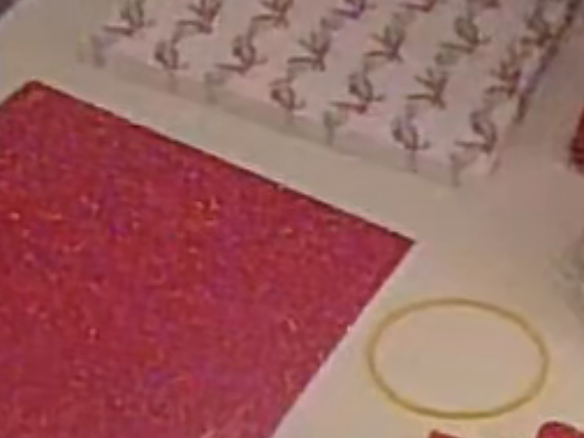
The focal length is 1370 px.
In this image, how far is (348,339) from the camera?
463 mm

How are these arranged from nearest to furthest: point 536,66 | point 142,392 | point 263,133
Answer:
point 142,392
point 263,133
point 536,66

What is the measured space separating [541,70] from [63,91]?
0.669ft

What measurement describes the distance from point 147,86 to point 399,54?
0.371 ft

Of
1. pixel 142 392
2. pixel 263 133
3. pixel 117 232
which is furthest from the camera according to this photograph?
pixel 263 133

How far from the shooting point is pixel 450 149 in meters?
0.553

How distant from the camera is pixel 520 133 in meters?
0.569

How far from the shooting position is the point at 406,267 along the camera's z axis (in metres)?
0.497

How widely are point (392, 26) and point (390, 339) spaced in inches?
7.56

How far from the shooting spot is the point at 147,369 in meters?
0.438

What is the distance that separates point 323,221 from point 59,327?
4.55 inches

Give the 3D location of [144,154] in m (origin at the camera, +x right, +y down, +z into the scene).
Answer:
(-0.056, -0.025, 0.524)

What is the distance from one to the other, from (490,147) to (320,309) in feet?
0.407

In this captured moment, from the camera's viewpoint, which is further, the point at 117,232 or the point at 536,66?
the point at 536,66

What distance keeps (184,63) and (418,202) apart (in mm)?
117

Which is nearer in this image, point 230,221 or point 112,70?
point 230,221

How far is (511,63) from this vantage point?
604 millimetres

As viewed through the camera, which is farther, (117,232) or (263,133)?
(263,133)

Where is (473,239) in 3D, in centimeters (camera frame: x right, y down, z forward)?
(6.7, 0.8, 51.5)

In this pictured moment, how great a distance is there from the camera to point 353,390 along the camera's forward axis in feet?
1.482

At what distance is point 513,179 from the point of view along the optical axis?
547 millimetres

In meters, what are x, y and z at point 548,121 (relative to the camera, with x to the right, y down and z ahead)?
(0.104, -0.039, 0.575)

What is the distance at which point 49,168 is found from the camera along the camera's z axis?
1.665 feet
